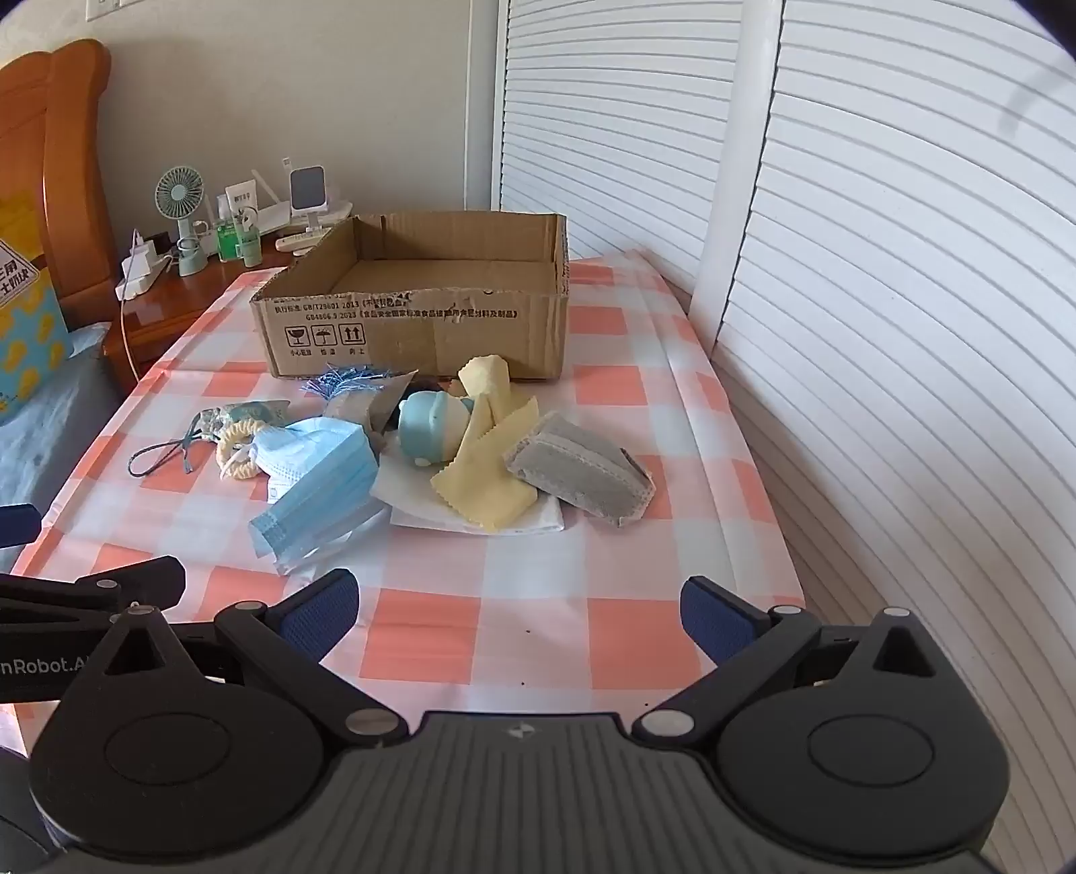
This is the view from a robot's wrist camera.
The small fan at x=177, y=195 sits 64 cm from the camera.
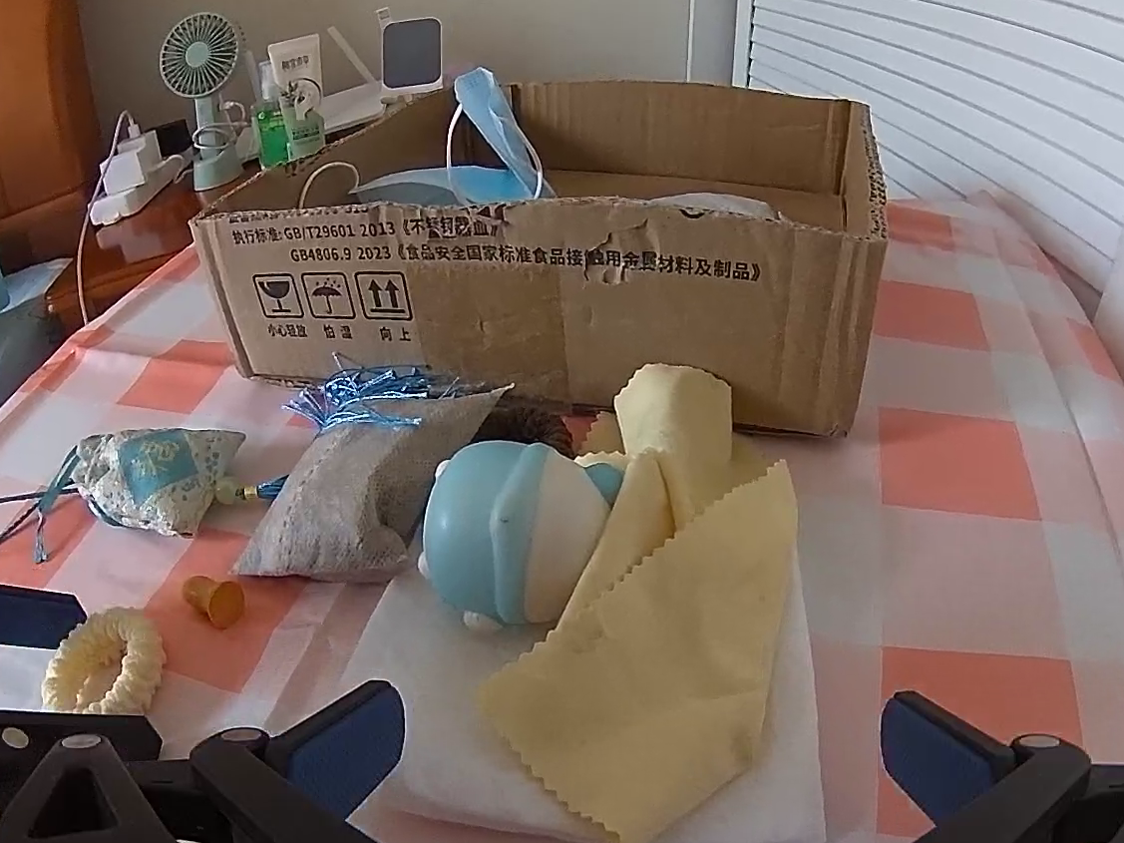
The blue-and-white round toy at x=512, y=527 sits 16 cm from the camera.
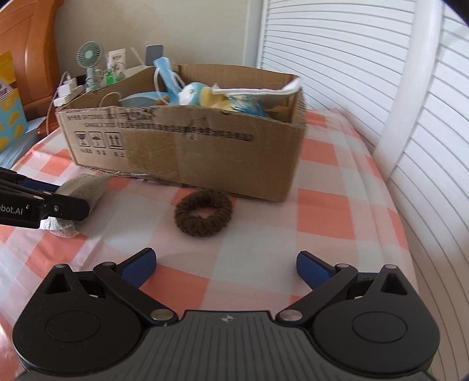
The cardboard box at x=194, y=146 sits 16 cm from the camera.
